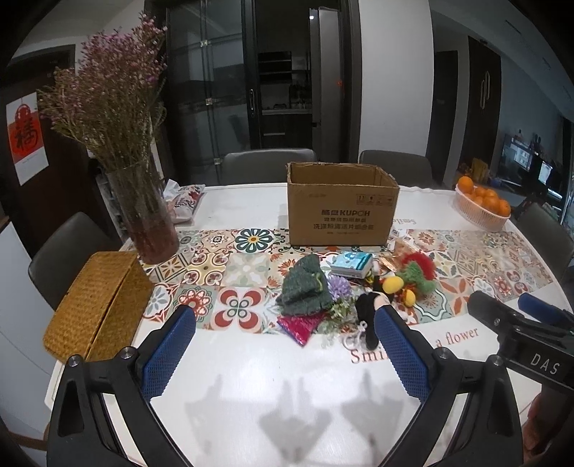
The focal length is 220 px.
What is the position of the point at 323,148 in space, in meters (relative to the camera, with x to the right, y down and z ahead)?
(0.324, -0.797, 1.692)

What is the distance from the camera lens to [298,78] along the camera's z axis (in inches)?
111.09

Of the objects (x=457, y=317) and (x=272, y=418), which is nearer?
(x=272, y=418)

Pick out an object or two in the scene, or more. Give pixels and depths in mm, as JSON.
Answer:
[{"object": "folded green knitted cloth", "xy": [303, 287], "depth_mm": 326}]

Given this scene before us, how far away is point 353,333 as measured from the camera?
1.076 ft

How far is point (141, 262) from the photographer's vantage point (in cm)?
47.8

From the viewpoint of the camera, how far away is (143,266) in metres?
0.467

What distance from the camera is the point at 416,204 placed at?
2.157 ft

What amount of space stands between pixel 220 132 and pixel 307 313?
5.350 ft

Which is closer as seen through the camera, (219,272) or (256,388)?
(256,388)

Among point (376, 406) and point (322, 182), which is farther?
point (322, 182)

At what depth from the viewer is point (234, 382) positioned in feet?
0.888

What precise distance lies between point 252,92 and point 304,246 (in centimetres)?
136.1

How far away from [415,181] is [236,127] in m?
1.308

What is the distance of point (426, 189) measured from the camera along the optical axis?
75.0cm

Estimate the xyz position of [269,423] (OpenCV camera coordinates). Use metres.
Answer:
(-0.020, 0.237, 0.221)

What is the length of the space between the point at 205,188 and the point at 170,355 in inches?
31.80

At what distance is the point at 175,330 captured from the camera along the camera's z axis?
0.288 ft
